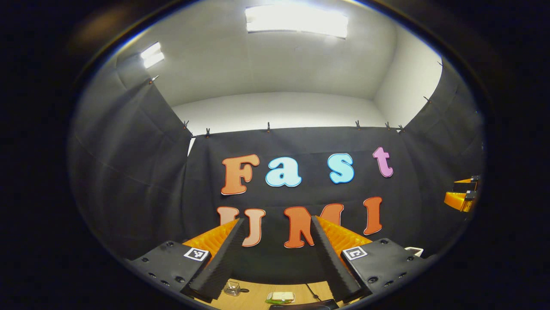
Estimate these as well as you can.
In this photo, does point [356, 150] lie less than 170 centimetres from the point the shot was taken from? Yes.
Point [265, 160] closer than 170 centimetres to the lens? Yes.
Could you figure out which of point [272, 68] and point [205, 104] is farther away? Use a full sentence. Between point [272, 68] and point [205, 104], the one lying at greater depth is point [205, 104].
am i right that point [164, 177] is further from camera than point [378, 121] No.
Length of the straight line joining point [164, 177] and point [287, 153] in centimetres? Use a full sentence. Point [164, 177] and point [287, 153] are 89.1 centimetres apart.
